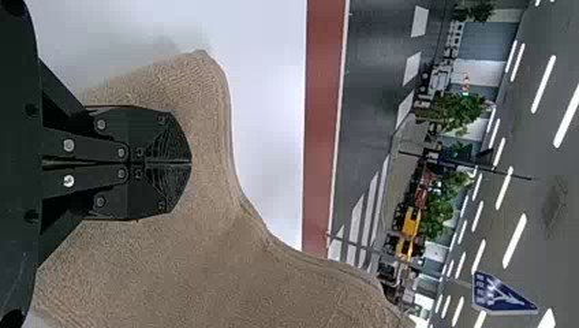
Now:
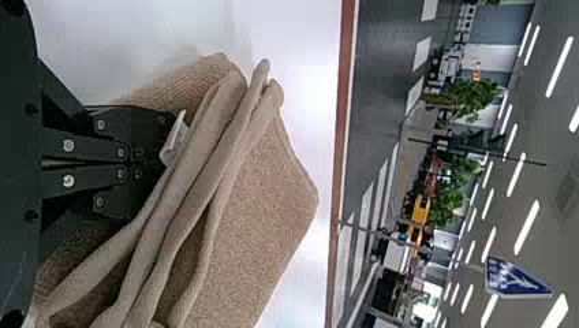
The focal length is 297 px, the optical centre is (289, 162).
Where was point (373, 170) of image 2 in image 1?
[363, 182]
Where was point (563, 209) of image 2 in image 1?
[549, 223]
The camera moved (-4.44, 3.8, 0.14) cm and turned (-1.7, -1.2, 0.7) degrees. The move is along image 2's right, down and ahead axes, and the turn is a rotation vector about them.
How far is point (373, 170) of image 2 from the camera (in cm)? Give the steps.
In image 1: (363, 182)
Lens distortion: small
With the camera's turn undone = (363, 182) rotated by (1.7, 1.2, -0.7) degrees = (370, 172)
Shift in x = 370 - 373 = -3 px, too small to triangulate
Depth ~ 422.5 cm
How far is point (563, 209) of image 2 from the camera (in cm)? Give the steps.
In image 1: (549, 223)
Lens distortion: small
With the camera's turn undone = (549, 223) rotated by (1.7, 1.2, -0.7) degrees = (559, 212)
Shift in x = 559 - 563 = -4 px, too small to triangulate
Depth ~ 453.9 cm
